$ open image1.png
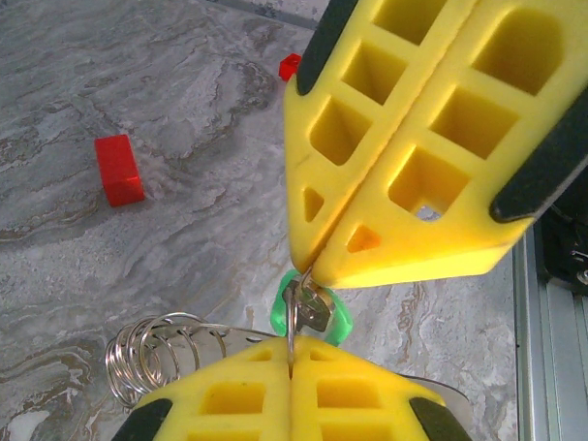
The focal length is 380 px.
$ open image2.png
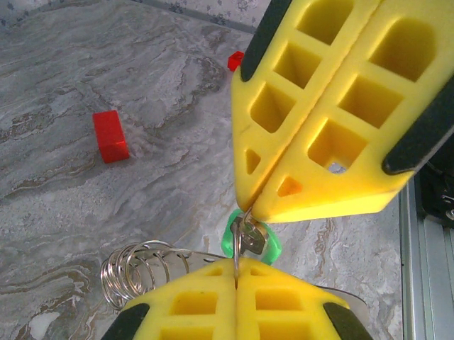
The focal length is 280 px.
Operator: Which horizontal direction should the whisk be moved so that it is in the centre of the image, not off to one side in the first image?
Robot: right
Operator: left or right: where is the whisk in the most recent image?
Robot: left
